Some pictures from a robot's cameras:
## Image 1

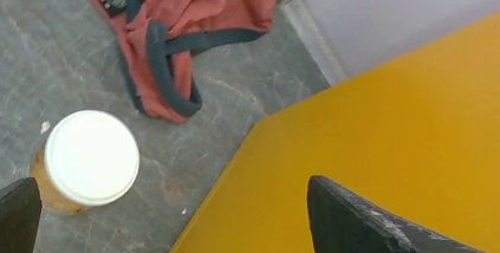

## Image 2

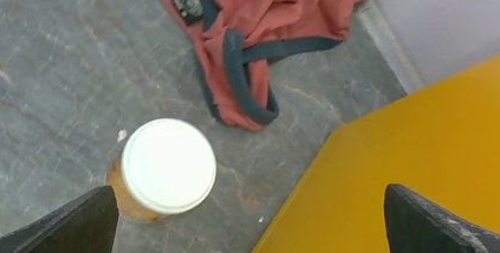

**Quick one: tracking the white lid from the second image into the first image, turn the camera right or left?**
Left

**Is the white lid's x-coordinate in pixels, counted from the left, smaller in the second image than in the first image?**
No

